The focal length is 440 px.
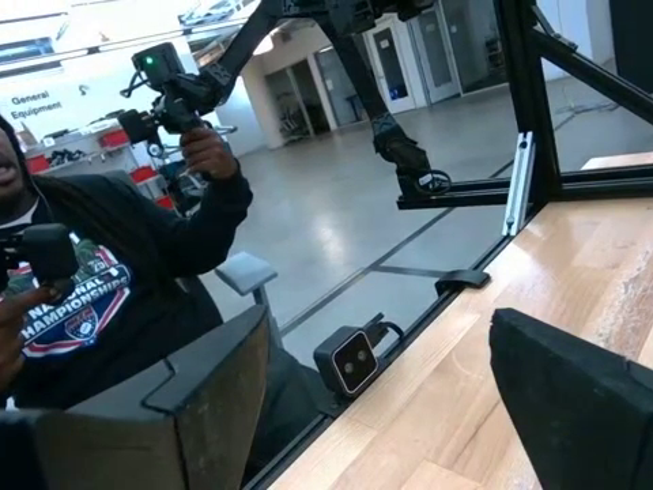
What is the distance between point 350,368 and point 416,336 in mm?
95

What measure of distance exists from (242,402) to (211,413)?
15 millimetres

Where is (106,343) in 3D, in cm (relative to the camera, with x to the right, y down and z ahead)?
(-39.0, 17.5, 78.2)

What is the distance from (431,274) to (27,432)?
2439mm

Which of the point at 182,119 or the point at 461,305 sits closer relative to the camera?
the point at 461,305

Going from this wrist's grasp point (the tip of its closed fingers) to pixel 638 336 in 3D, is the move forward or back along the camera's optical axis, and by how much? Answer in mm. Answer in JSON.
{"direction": "forward", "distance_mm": 229}

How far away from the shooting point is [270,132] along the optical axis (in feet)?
20.09

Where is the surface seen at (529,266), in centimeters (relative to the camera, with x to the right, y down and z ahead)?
(23.2, 2.4, 49.5)

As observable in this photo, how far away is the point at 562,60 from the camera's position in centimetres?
54.9

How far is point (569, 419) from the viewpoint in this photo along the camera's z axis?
0.240 ft

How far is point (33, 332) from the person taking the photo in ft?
2.40

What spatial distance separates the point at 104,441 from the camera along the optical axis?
43mm

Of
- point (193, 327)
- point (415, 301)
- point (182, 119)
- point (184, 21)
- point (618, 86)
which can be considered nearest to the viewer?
point (618, 86)

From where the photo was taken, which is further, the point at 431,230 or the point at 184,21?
the point at 184,21

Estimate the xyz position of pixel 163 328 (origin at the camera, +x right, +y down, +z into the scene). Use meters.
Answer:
(-0.315, 0.162, 0.857)

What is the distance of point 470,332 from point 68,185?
31.86 inches

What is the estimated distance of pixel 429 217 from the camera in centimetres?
324.8

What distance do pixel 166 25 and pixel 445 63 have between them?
353.2cm

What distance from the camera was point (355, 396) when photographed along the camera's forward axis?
0.38 metres

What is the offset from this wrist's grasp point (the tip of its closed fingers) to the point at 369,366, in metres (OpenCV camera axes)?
(0.026, 0.089, 0.281)

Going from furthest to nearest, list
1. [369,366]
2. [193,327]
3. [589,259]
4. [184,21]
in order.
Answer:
[184,21] > [193,327] > [589,259] > [369,366]

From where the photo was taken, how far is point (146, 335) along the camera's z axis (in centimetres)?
82.8

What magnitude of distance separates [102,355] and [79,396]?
0.07m

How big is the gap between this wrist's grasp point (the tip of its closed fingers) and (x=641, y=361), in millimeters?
307

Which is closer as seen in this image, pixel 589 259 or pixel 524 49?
pixel 589 259

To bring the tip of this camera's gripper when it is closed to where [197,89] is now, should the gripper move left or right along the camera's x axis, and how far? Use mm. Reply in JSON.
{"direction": "left", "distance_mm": 225}

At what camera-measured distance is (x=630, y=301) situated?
37.9 cm
